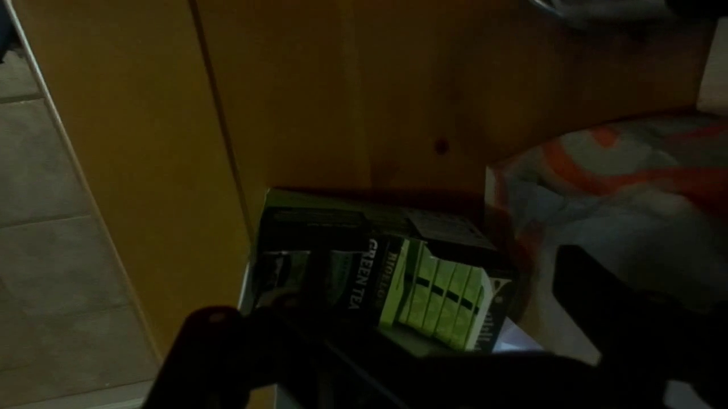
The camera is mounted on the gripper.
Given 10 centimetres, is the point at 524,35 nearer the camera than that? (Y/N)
N

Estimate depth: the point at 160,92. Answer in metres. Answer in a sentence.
The distance from the camera to the point at 160,92 is 0.226 metres.

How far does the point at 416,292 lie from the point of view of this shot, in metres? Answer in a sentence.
The point at 416,292 has a depth from the camera of 0.219 metres.

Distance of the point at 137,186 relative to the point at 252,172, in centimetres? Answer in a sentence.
The distance from the point at 252,172 to the point at 137,186 is 6.6 centimetres.

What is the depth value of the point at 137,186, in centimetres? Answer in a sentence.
The point at 137,186 sits 24.5 centimetres from the camera.

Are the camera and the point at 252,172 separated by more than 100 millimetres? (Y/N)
Y

